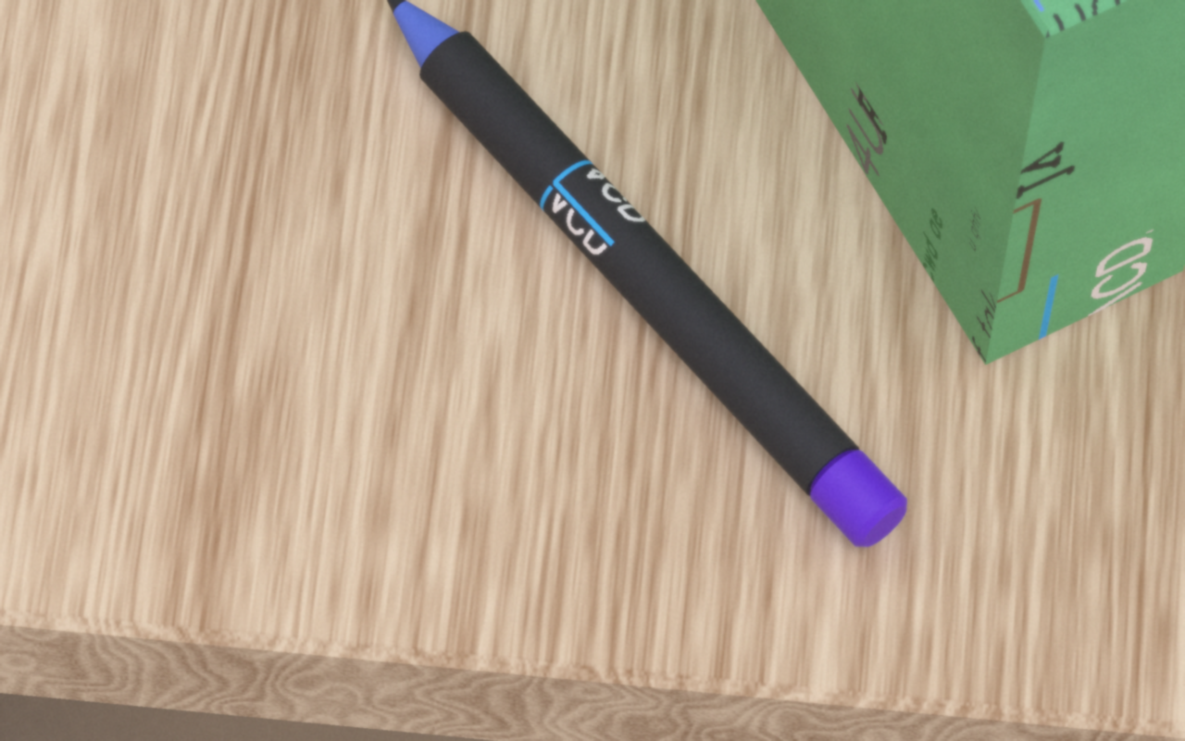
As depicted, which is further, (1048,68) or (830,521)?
(830,521)

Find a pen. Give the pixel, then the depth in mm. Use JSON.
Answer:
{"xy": [654, 279], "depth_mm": 777}

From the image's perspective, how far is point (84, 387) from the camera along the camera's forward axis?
77.9cm

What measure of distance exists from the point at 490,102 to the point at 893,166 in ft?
0.206

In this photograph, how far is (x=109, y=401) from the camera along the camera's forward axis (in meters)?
0.778

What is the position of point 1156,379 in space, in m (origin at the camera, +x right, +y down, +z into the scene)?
(0.085, 0.001, 0.783)

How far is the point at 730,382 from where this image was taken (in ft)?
2.530

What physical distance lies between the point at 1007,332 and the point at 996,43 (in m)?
0.073

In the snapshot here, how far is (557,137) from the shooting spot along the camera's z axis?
2.587ft

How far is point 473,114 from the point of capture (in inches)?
31.17

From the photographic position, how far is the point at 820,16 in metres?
0.783

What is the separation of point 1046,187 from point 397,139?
0.114 meters

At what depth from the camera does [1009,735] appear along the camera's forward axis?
0.764 m

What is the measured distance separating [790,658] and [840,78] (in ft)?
0.299

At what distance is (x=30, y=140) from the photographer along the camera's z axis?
0.798 m

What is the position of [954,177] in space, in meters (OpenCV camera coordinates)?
(0.053, -0.028, 0.757)

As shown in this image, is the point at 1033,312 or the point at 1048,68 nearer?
the point at 1048,68
